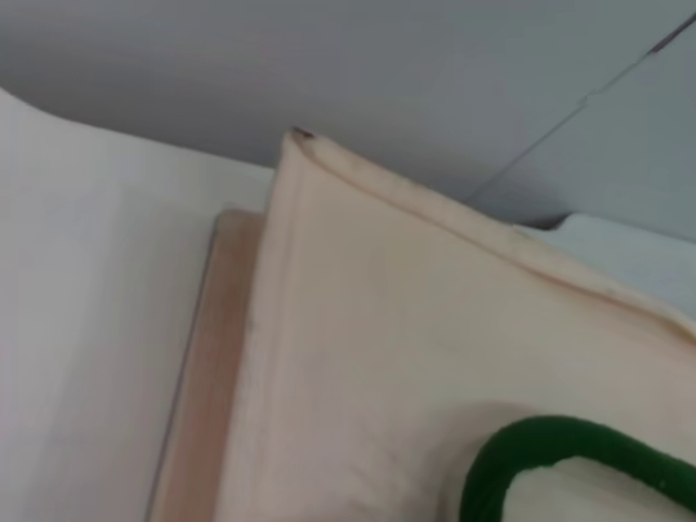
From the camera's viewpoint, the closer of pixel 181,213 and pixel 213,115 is pixel 181,213.
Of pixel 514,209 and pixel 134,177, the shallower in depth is pixel 134,177.
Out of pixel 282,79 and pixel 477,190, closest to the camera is pixel 282,79.
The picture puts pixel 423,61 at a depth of 0.465 m.
